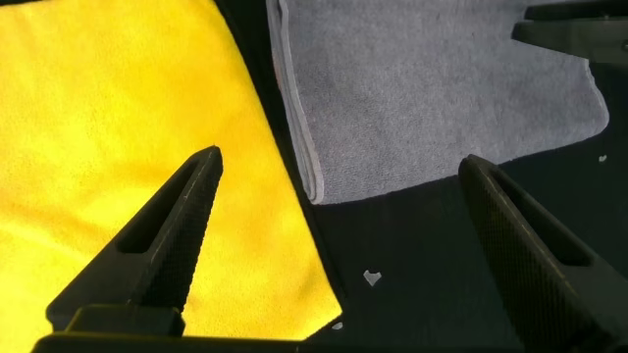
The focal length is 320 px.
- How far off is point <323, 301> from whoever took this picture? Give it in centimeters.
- 23.5 cm.
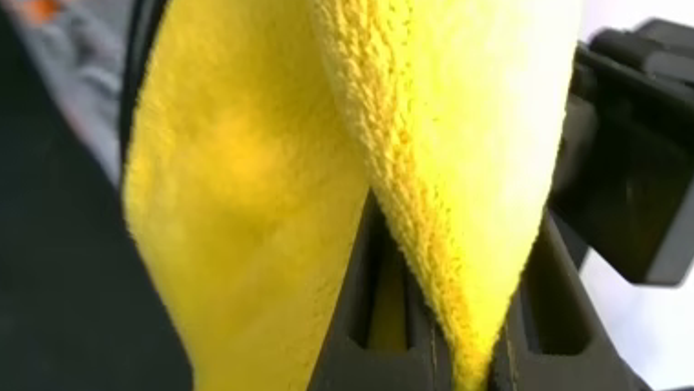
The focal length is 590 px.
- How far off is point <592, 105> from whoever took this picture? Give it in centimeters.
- 17.4 cm.
